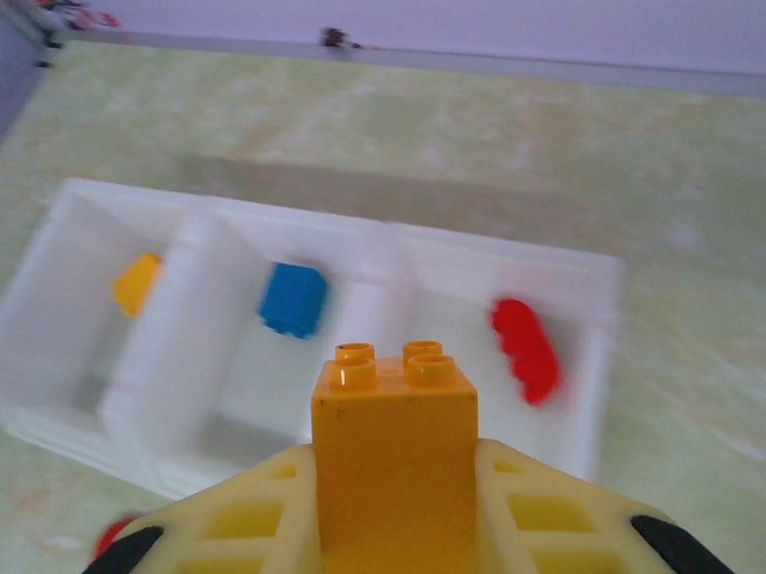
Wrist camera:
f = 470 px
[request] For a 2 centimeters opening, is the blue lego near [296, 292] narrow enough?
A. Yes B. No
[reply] B
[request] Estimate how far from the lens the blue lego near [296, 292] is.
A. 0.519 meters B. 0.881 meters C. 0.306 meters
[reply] C
